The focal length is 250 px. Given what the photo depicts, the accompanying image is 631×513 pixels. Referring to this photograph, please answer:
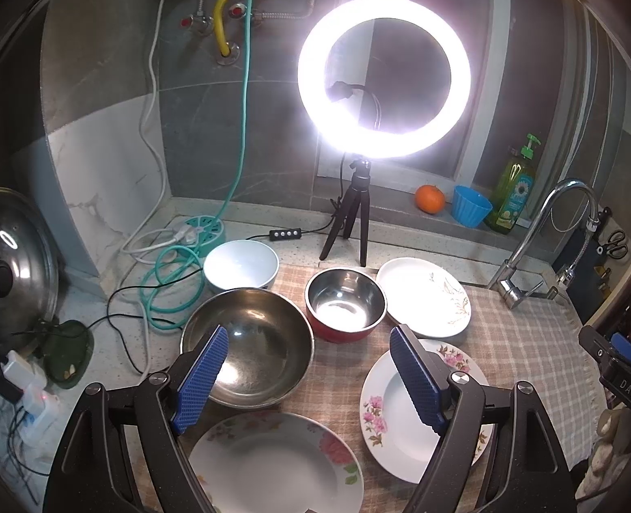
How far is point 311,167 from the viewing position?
0.489 meters

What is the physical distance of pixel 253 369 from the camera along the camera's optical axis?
10.10 inches

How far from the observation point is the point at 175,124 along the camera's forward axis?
1.407ft

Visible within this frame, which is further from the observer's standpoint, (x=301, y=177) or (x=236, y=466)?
(x=301, y=177)

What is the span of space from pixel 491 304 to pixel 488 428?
277mm

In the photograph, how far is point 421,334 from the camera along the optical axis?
12.74 inches

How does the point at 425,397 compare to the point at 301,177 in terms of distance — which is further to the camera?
the point at 301,177

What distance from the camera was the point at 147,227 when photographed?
461 mm

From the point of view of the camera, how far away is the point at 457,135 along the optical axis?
518 millimetres

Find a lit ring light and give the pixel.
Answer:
(385, 76)

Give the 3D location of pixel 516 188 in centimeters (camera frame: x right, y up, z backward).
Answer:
(49.6, 17.0, -45.1)

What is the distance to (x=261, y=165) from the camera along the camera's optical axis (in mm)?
494

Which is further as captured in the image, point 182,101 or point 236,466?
point 182,101

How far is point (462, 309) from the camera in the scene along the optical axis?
0.378 m

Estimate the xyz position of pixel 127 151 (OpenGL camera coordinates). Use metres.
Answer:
(-0.361, 0.205, -0.350)

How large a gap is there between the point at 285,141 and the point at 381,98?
257 mm

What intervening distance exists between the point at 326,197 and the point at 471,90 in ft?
1.570

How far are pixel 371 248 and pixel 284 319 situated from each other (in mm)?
328
